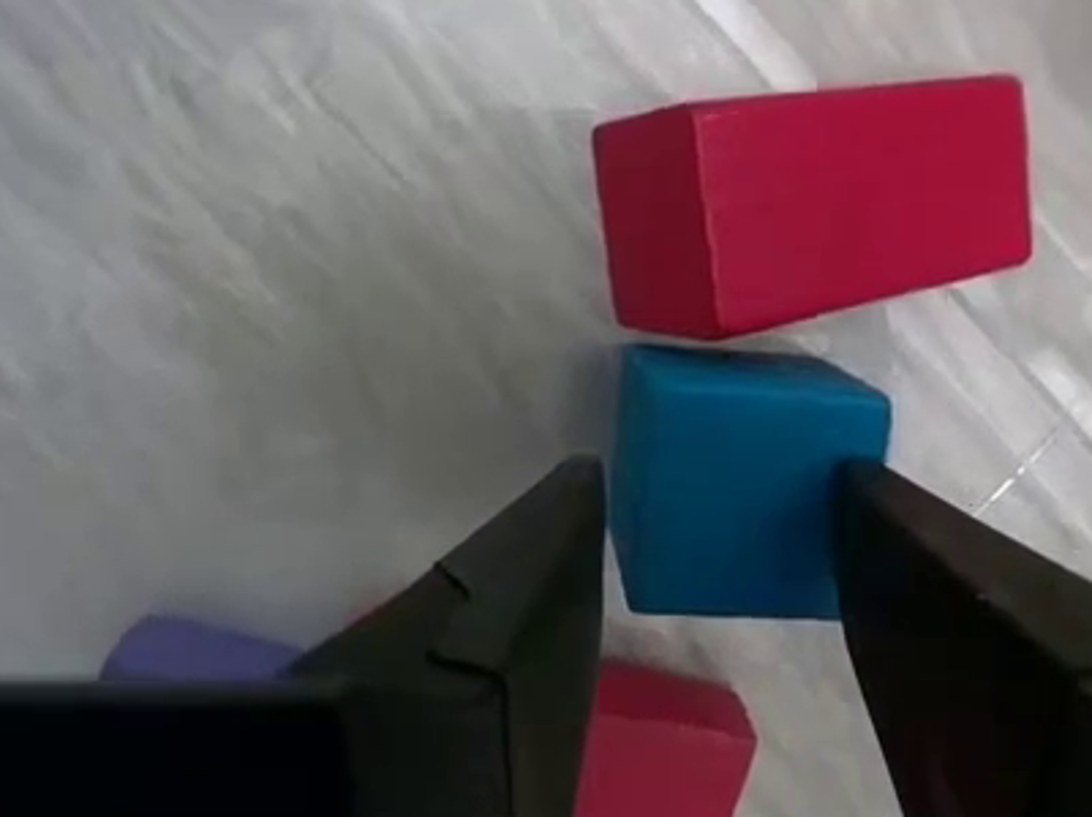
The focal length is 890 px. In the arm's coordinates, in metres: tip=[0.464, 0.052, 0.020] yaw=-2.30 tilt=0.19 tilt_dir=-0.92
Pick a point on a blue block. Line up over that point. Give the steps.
Blue block: at (742, 423)
Where the gripper would land: (726, 492)
Offset right in the picture: about 0.001 m
Offset up in the picture: about 0.011 m
Picture right, in the arm's axes = (cos(yaw), sin(yaw)) = (cos(-2.30), sin(-2.30)) = (-0.666, -0.746)
Picture up, in the arm's axes = (-sin(yaw), cos(yaw)) = (0.746, -0.666)
Move = offset right * picture right + offset up * picture up = 0.001 * (-0.666, -0.746) + 0.011 * (0.746, -0.666) = (0.008, -0.008) m
Goal = tip + move = (0.464, 0.052) + (0.008, -0.008) = (0.472, 0.044) m
Length of the move = sqrt(0.008^2 + (-0.008)^2) = 0.011 m
Lined up to begin with (within 0.02 m)? 0.011 < 0.02, so yes
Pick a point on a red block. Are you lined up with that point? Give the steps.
Red block: at (796, 205)
Where the gripper would land: (726, 492)
Offset right in the picture: about 0.006 m
Offset up in the picture: about 0.035 m
Picture right, in the arm's axes = (cos(yaw), sin(yaw)) = (cos(-2.30), sin(-2.30)) = (-0.666, -0.746)
Picture up, in the arm's axes = (-sin(yaw), cos(yaw)) = (0.746, -0.666)
Move = offset right * picture right + offset up * picture up = 0.006 * (-0.666, -0.746) + 0.035 * (0.746, -0.666) = (0.022, -0.028) m
Goal = tip + move = (0.464, 0.052) + (0.022, -0.028) = (0.486, 0.024) m
Length of the move = sqrt(0.022^2 + (-0.028)^2) = 0.036 m
Lined up (within 0.02 m)? 0.036 >= 0.02, so no
